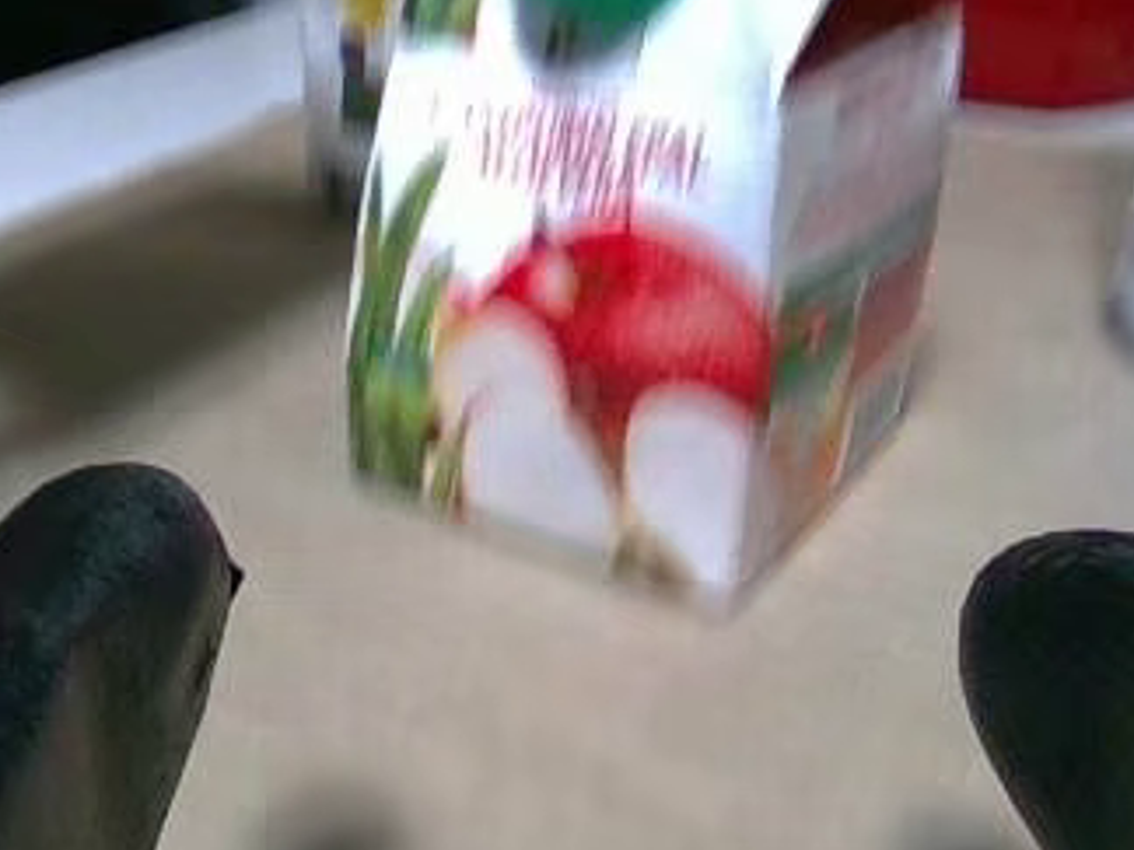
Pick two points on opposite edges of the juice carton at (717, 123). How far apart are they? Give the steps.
True size ≈ 8.1 cm
Edges: (382, 77), (944, 155)
Apparent size = sqrt((944 - 382)^2 + (155 - 77)^2) = 567 px
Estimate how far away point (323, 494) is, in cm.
22.1
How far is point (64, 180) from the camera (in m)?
0.369
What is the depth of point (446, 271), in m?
0.197
